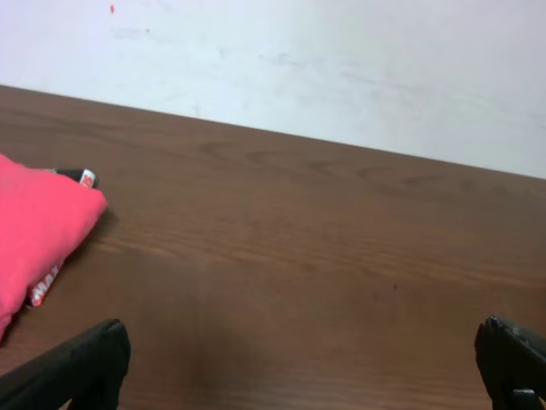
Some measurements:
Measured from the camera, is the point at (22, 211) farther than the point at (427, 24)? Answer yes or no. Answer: No.
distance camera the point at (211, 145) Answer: Approx. 26.1 inches.
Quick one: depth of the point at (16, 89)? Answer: Approx. 26.9 inches.
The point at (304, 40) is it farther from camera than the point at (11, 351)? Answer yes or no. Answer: Yes.
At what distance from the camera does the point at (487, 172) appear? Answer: Approx. 31.4 inches.
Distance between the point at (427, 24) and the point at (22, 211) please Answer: Approx. 25.1 inches.
